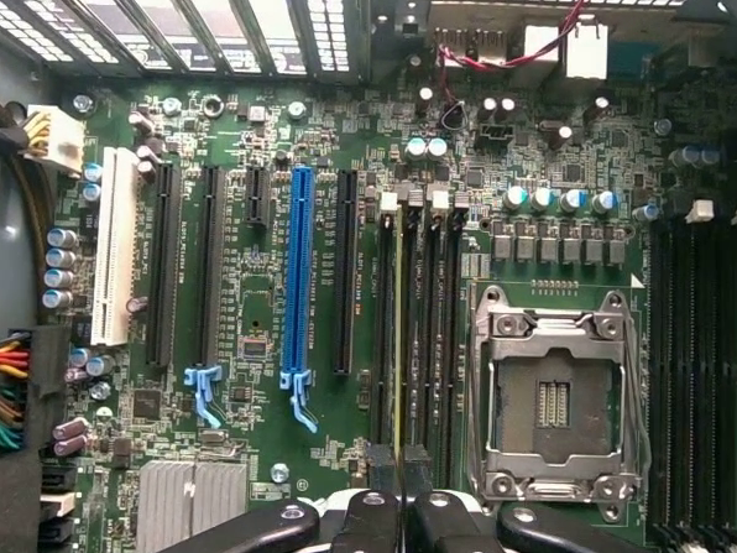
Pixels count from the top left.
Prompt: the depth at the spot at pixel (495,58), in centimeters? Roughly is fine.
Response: The spot at pixel (495,58) sits about 21 cm away.

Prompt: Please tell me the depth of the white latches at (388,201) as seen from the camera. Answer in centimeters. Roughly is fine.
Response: 21 cm or so.

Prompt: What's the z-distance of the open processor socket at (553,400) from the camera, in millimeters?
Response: I'd say 218 mm.

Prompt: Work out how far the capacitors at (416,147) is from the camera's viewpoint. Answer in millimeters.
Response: The capacitors at (416,147) sits about 218 mm away.

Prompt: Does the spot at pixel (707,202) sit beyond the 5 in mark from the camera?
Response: Yes.

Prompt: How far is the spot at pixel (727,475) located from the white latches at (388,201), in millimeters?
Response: About 194 mm, straight-line.

